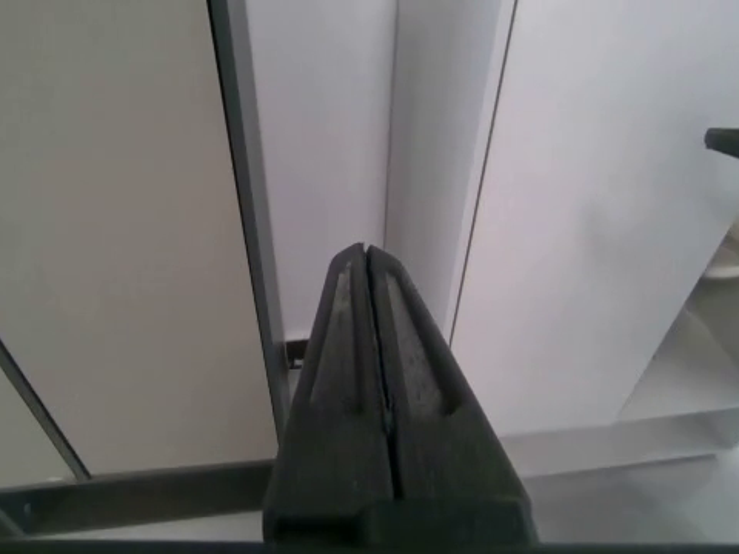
How far back from the lens is pixel column 34, row 311? (Unit: centimetres)
Approximately 31.3 cm
Pixel column 91, row 60 is less than 40 cm from camera, true?
Yes
How far off is pixel column 22, row 117 from whoever took this picture? (Unit: centimetres)
Approximately 24.1 cm
Pixel column 548, row 85 is how far from the camera? (Unit: centimetres)
Approximately 28.8 cm
What's the z-distance of pixel column 26, row 507 from the camera? (Unit: centimetres)
Approximately 45.0 cm
does pixel column 45, row 402 sit closer to the lens than pixel column 250, row 457 does
Yes
What is the Euclidean distance between pixel column 45, row 402 and pixel column 91, row 60? (Unit: centimetres)
Approximately 27.0 cm
